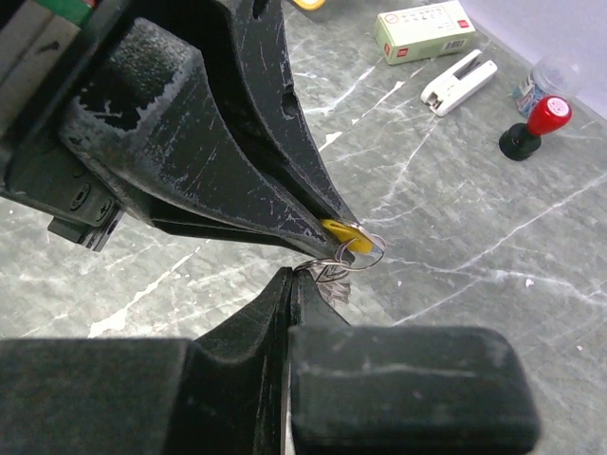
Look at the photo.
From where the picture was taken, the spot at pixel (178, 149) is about 6.5 cm away.
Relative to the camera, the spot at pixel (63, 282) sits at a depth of 33.8 cm.
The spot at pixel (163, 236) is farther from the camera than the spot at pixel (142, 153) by 30.7 cm.
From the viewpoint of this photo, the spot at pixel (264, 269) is 36.2 cm away.
